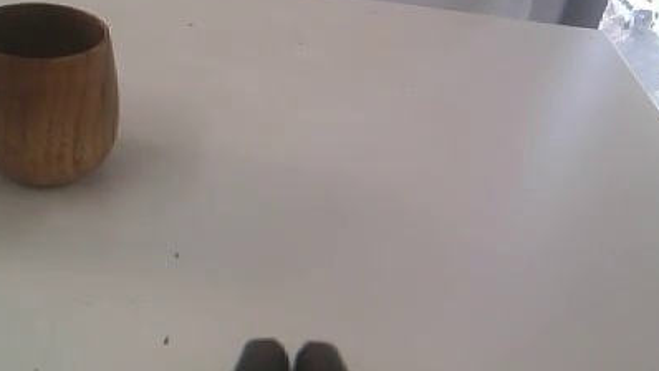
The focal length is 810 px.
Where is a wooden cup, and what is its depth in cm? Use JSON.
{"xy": [40, 63], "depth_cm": 40.8}
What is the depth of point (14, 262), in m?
0.399
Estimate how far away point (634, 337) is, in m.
0.417
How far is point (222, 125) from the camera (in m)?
0.537
